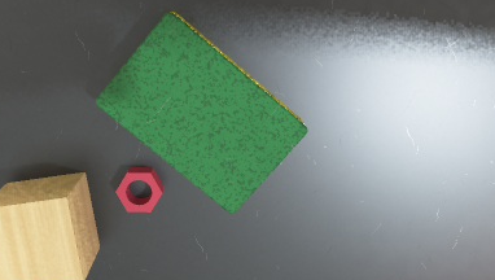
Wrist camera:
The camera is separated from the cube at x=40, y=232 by 35.2 centimeters.
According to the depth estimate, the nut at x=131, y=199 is 39.6 centimeters from the camera.
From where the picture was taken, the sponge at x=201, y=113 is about 36.6 centimeters away.
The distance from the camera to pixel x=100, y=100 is 36.1 centimeters.
